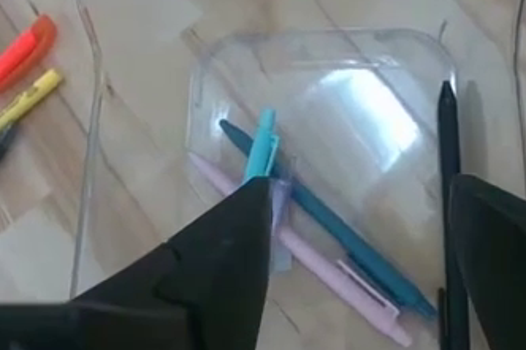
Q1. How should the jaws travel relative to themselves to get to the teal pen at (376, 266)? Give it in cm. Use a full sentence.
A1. The gripper-frame move from the fingertips to the teal pen at (376, 266) is 2.1 centimeters right, 10.7 centimeters down and 11.4 centimeters forward.

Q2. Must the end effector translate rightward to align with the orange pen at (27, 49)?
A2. Nope

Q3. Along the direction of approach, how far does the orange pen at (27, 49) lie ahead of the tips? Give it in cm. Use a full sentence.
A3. For the fingertips to be even with the orange pen at (27, 49), the arm must advance 20.4 centimeters.

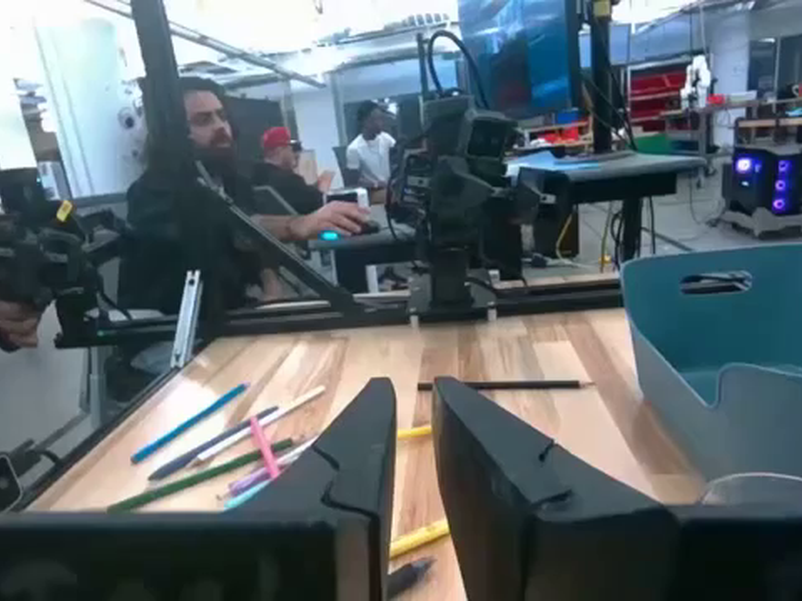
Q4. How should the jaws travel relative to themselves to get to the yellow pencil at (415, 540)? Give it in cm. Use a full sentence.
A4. The gripper-frame move from the fingertips to the yellow pencil at (415, 540) is 2.6 centimeters right, 21.2 centimeters down and 18.0 centimeters forward.

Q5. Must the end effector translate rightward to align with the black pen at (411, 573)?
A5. Yep

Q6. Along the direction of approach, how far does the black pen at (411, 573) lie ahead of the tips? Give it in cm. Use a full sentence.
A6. For the fingertips to be even with the black pen at (411, 573), the arm must advance 15.0 centimeters.

